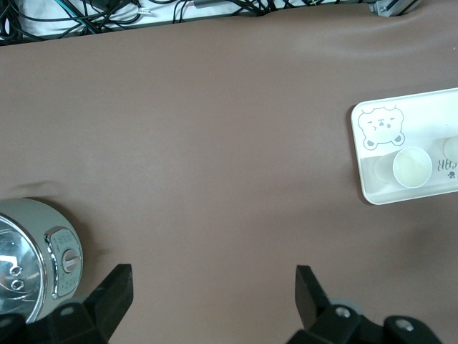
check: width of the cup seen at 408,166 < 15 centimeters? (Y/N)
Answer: Y
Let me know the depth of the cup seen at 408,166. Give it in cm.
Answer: It's roughly 51.1 centimeters from the lens.
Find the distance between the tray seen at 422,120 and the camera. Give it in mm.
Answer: The depth is 599 millimeters.
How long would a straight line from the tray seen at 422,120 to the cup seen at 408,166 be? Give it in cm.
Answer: approx 16.3 centimeters
